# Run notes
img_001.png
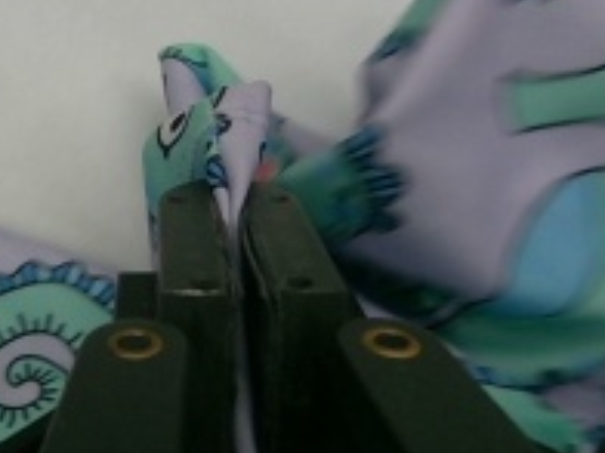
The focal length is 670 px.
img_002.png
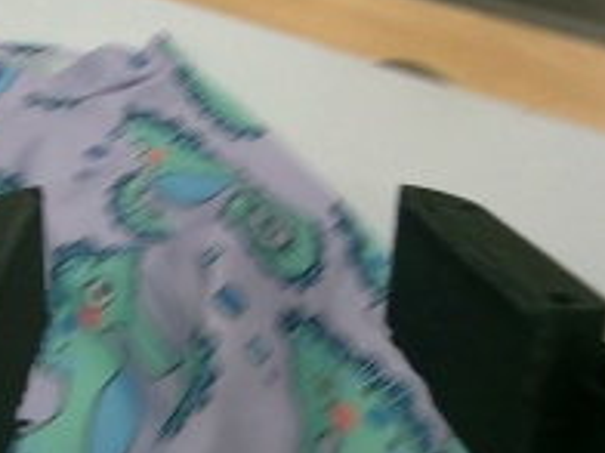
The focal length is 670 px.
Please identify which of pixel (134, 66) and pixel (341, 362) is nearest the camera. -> The nearer one is pixel (341, 362).
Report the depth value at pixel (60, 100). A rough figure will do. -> Depth: 28 centimeters.
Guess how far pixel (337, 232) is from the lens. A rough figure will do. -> Pixel (337, 232) sits about 25 centimeters away.
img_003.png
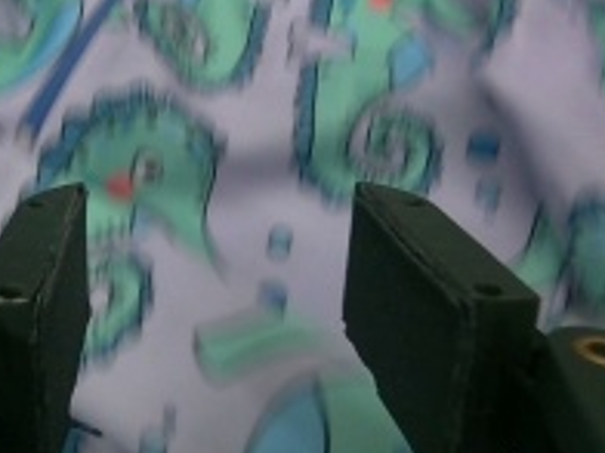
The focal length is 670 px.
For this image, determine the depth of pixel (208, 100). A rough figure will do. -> Estimated at 19 centimeters.
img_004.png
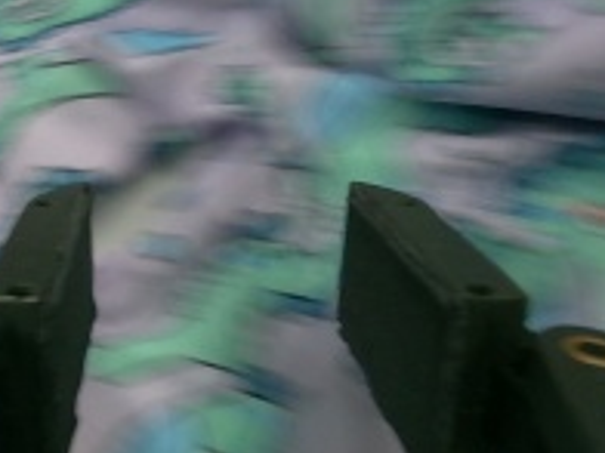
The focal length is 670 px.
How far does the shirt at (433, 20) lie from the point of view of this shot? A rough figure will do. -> Looks like 19 centimeters.
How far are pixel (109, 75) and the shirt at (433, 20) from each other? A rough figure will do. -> About 9 centimeters, straight-line.
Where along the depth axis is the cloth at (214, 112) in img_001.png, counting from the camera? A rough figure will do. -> Somewhere near 11 centimeters.
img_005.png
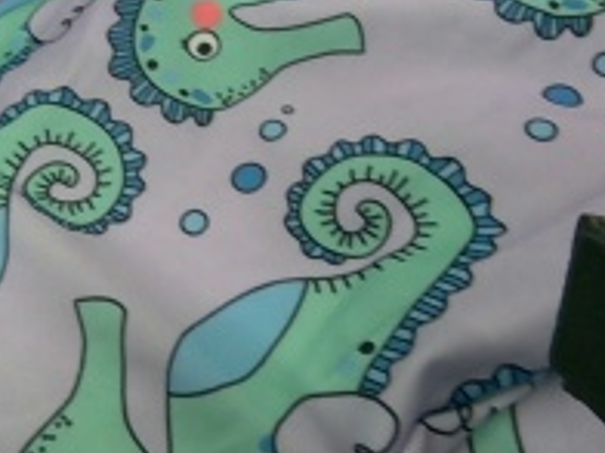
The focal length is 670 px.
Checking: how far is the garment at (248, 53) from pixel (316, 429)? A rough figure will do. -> Around 9 centimeters, point to point.
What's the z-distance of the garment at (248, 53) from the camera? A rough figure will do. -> 17 centimeters from the camera.
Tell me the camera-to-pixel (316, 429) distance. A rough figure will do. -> Estimated at 12 centimeters.
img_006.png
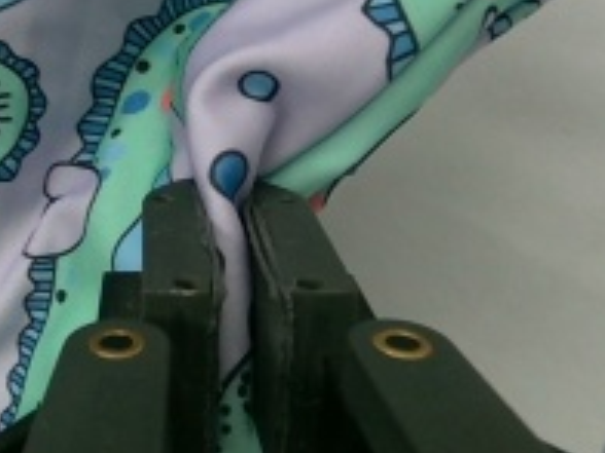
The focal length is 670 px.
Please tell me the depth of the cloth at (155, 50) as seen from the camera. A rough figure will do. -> Approximately 13 centimeters.
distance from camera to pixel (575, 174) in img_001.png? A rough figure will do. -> 12 centimeters.
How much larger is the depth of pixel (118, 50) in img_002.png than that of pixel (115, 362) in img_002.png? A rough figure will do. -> That's about 10 centimeters.
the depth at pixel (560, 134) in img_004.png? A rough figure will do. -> Roughly 18 centimeters from the viewpoint.
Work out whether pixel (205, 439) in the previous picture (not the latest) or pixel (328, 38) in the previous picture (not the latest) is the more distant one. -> pixel (328, 38) in the previous picture (not the latest)
